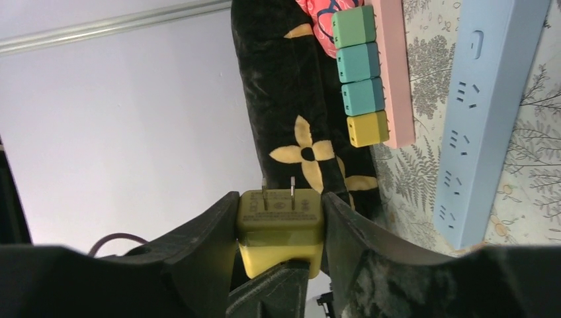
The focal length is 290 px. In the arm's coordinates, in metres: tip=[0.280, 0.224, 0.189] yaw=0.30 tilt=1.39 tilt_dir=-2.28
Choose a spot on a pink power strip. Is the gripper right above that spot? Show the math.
Pink power strip: at (390, 46)
Where the gripper would land: right of the image
Offset right in the image ≈ -0.146 m
Offset up in the image ≈ -0.158 m
Image right, in the arm's axes = (cos(yaw), sin(yaw)) = (cos(0.30), sin(0.30)) = (0.955, 0.296)
Image up, in the arm's axes = (-sin(yaw), cos(yaw)) = (-0.296, 0.955)
Move = offset right × image right + offset up × image up = -0.146 × (0.955, 0.296) + (-0.158) × (-0.296, 0.955) = (-0.093, -0.194) m
New position = tip + move = (0.280, 0.224) + (-0.093, -0.194) = (0.187, 0.030) m
Distance to move = √((-0.093)² + (-0.194)²) = 0.215 m
Lined up (within 0.02 m)? 0.215 ≥ 0.02, so no
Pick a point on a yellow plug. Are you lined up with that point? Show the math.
Yellow plug: at (279, 213)
Where the gripper would land: right of the image
Offset right in the image ≈ 0.008 m (as if seen from straight overhead; perspective puts the point's pixel left of the landing spot)
Offset up in the image ≈ 0.018 m
Image right, in the arm's axes = (cos(yaw), sin(yaw)) = (cos(0.30), sin(0.30)) = (0.955, 0.296)
Image up, in the arm's axes = (-sin(yaw), cos(yaw)) = (-0.296, 0.955)
Move = offset right × image right + offset up × image up = 0.008 × (0.955, 0.296) + 0.018 × (-0.296, 0.955) = (0.002, 0.020) m
New position = tip + move = (0.280, 0.224) + (0.002, 0.020) = (0.282, 0.244) m
Distance to move = √(0.002² + 0.020²) = 0.02010 m
Lined up (within 0.02 m)? 0.02010 ≥ 0.02, so no
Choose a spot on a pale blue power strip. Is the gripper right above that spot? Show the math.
Pale blue power strip: at (501, 23)
Where the gripper would land: right of the image
Offset right in the image ≈ -0.075 m
Offset up in the image ≈ -0.011 m
Image right, in the arm's axes = (cos(yaw), sin(yaw)) = (cos(0.30), sin(0.30)) = (0.955, 0.296)
Image up, in the arm's axes = (-sin(yaw), cos(yaw)) = (-0.296, 0.955)
Move = offset right × image right + offset up × image up = -0.075 × (0.955, 0.296) + (-0.011) × (-0.296, 0.955) = (-0.068, -0.033) m
New position = tip + move = (0.280, 0.224) + (-0.068, -0.033) = (0.212, 0.191) m
Distance to move = √((-0.068)² + (-0.033)²) = 0.076 m
Lined up (within 0.02 m)? 0.076 ≥ 0.02, so no
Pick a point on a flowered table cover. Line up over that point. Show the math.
Flowered table cover: at (524, 220)
Where the gripper would land: right of the image
Offset right in the image ≈ 0.057 m (as if seen from straight overhead; perspective puts the point's pixel left of the landing spot)
Offset up in the image ≈ -0.079 m
Image right, in the arm's axes = (cos(yaw), sin(yaw)) = (cos(0.30), sin(0.30)) = (0.955, 0.296)
Image up, in the arm's axes = (-sin(yaw), cos(yaw)) = (-0.296, 0.955)
Move = offset right × image right + offset up × image up = 0.057 × (0.955, 0.296) + (-0.079) × (-0.296, 0.955) = (0.078, -0.059) m
New position = tip + move = (0.280, 0.224) + (0.078, -0.059) = (0.358, 0.165) m
Distance to move = √(0.078² + (-0.059)²) = 0.098 m
Lined up already (within 0.02 m)? 0.098 ≥ 0.02, so no
